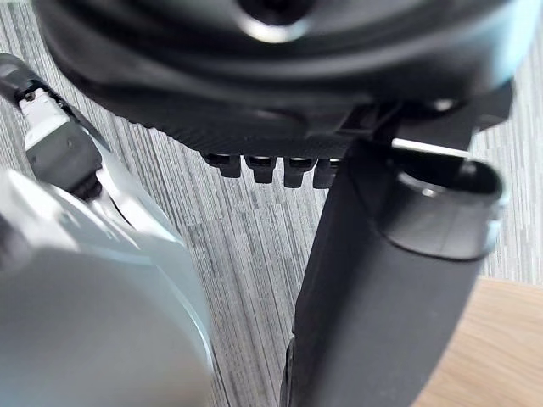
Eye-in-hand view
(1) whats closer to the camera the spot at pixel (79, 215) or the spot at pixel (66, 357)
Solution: the spot at pixel (66, 357)
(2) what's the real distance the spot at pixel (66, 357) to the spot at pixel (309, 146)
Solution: ~74 mm
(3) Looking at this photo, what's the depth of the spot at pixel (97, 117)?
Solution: ~487 mm
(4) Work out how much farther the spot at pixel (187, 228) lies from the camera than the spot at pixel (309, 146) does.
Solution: ~505 mm
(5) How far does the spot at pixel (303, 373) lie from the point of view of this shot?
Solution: ~63 mm
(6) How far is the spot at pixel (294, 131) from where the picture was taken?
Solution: ~54 mm
